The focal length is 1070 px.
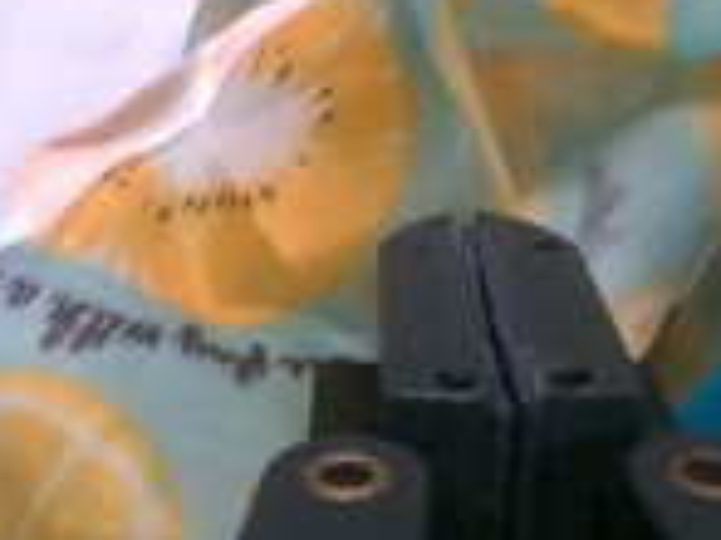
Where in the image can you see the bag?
(203, 223)

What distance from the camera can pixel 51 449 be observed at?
0.092m

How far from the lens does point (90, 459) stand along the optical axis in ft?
0.303

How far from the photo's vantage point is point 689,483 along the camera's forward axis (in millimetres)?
72

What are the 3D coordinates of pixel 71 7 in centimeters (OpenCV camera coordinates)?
(-6.2, -5.7, 22.8)

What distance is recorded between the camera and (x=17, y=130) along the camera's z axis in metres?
0.211

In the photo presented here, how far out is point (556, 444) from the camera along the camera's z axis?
7.9 centimetres

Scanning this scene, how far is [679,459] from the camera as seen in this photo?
7.4 centimetres

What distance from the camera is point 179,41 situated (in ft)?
0.735

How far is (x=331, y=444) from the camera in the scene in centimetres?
7.5
